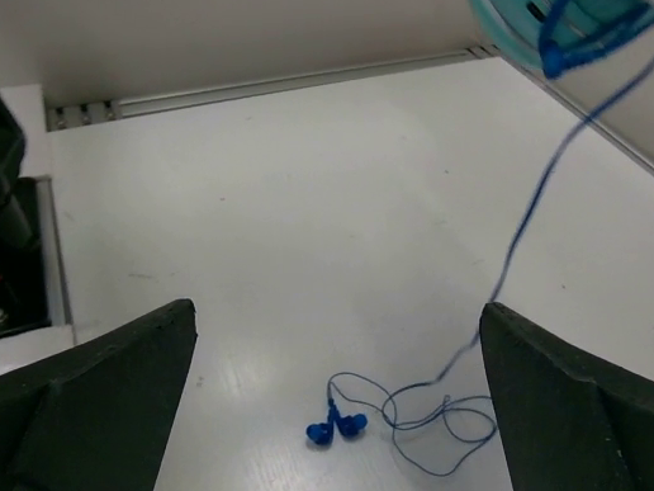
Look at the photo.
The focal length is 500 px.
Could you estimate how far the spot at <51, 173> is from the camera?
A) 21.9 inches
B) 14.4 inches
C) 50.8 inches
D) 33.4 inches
A) 21.9 inches
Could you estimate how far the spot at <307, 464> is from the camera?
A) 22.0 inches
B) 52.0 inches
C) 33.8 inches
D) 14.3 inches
D) 14.3 inches
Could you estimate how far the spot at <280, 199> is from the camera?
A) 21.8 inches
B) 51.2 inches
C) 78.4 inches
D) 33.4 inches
A) 21.8 inches
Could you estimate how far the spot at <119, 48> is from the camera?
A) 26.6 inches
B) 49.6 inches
A) 26.6 inches
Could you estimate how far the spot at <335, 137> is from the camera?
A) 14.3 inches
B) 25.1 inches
B) 25.1 inches
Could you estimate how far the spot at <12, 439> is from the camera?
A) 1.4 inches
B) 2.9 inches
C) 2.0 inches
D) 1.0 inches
B) 2.9 inches
